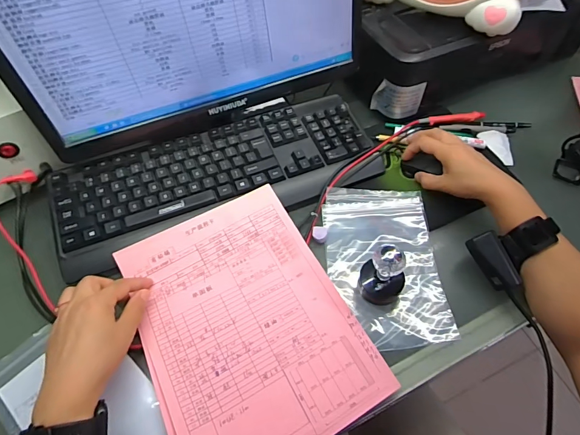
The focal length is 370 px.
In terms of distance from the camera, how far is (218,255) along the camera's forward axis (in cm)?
46.7

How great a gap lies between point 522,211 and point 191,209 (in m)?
0.412

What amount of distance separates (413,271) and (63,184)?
464 millimetres

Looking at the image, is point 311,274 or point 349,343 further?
point 311,274

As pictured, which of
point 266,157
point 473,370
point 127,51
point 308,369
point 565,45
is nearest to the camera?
point 308,369

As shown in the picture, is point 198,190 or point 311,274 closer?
point 311,274

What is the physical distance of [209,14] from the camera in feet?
1.452

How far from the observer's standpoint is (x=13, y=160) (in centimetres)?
48.8

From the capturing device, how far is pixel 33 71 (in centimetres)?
41.4

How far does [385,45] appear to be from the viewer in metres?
0.533

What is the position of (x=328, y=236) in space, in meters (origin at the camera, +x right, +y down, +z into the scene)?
(0.052, 0.024, 0.481)

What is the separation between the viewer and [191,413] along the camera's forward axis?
1.186 ft

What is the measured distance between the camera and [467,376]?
0.607 m

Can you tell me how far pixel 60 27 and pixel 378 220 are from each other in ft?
1.385

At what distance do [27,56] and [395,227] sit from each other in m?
0.462

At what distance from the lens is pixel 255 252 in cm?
46.7

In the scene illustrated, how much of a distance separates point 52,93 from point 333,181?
0.350 meters

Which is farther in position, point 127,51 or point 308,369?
point 127,51

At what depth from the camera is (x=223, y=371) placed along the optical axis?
38.8cm

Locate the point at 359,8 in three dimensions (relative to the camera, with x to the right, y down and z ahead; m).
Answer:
(0.097, -0.291, 0.505)

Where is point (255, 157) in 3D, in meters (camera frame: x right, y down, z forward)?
(-0.048, -0.084, 0.521)

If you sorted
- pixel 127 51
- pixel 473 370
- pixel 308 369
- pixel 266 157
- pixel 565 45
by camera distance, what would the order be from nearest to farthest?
pixel 308 369 < pixel 127 51 < pixel 266 157 < pixel 473 370 < pixel 565 45

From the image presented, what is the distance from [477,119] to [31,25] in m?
0.614
